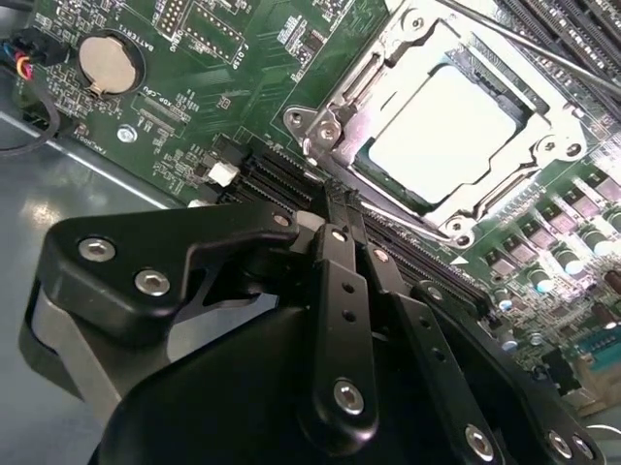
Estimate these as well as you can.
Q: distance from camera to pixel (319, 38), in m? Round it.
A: 0.13 meters
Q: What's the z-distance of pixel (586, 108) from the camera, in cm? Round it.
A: 14 centimeters
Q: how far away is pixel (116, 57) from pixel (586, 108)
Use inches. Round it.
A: 7 inches
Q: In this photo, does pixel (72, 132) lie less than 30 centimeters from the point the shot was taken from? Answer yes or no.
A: Yes
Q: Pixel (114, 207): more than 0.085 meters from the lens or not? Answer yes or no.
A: Yes
